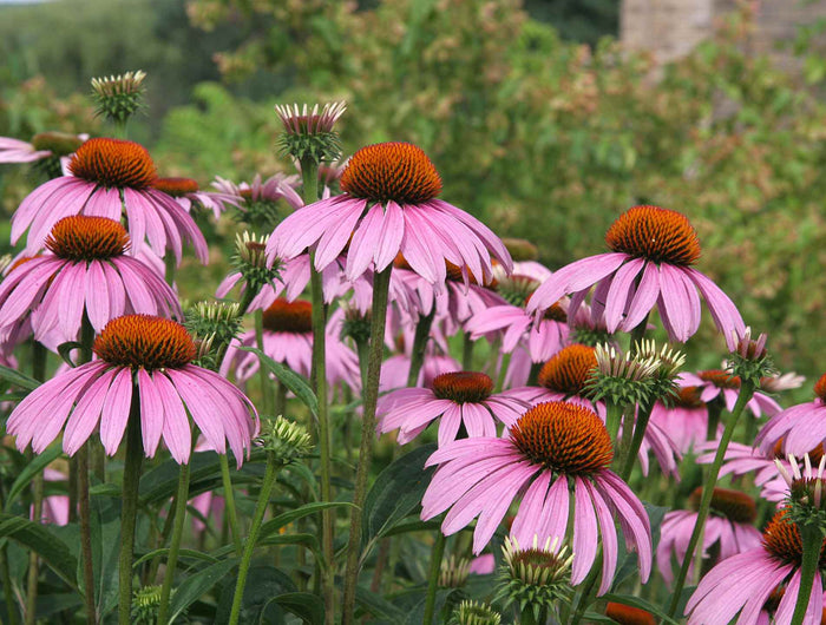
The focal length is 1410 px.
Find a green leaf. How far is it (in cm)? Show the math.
Pixel: (397, 492)
Edges: (364, 540), (432, 443)
Apparent size = sqrt((432 - 364)^2 + (540 - 443)^2) = 118 px
Actual size ≈ 4.4 cm
Distance = focal length * actual size / apparent size = 1410 * 4.4 / 118 = 52.6 cm
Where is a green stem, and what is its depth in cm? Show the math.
Pixel: (322, 400)
Edges: (308, 156), (329, 623)
Apparent size = sqrt((329 - 308)^2 + (623 - 156)^2) = 467 px
Actual size ≈ 17.0 cm
Distance = focal length * actual size / apparent size = 1410 * 17.0 / 467 = 51.3 cm
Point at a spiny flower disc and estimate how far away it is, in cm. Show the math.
Pixel: (563, 438)
Edges: (515, 425), (613, 453)
Apparent size = sqrt((613 - 515)^2 + (453 - 425)^2) = 102 px
Actual size ≈ 3.4 cm
Distance = focal length * actual size / apparent size = 1410 * 3.4 / 102 = 47.0 cm
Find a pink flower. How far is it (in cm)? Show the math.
Pixel: (146, 383)
Edges: (12, 412), (243, 395)
Apparent size = sqrt((243 - 12)^2 + (412 - 395)^2) = 232 px
Actual size ≈ 7.8 cm
Distance = focal length * actual size / apparent size = 1410 * 7.8 / 232 = 47.4 cm
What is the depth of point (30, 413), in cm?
47.1
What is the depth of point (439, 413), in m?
0.536
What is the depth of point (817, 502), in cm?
45.4
